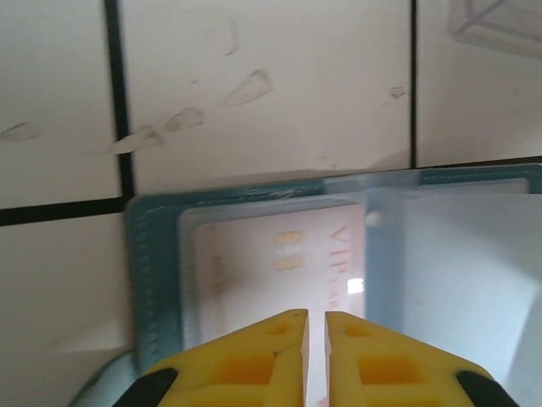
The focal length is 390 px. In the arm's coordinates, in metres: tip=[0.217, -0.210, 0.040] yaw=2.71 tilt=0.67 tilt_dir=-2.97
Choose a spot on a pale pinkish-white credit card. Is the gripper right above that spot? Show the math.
Pale pinkish-white credit card: pixel (262, 266)
Spot straight below the gripper: (268, 293)
Offset right in the picture ≈ -0.002 m
Offset up in the picture ≈ 0.008 m
Picture right, in the arm's axes = (cos(yaw), sin(yaw)) = (cos(2.71), sin(2.71)) = (-0.908, 0.418)
Picture up, in the arm's axes = (-sin(yaw), cos(yaw)) = (-0.418, -0.908)
Move = offset right · picture right + offset up · picture up = -0.002 · (-0.908, 0.418) + 0.008 · (-0.418, -0.908) = (-0.002, -0.008) m
Target = tip + move = (0.217, -0.210) + (-0.002, -0.008) = (0.215, -0.218) m
Distance to move = √((-0.002)² + (-0.008)²) = 0.008 m
Lined up (within 0.02 m)? 0.008 < 0.02, so yes
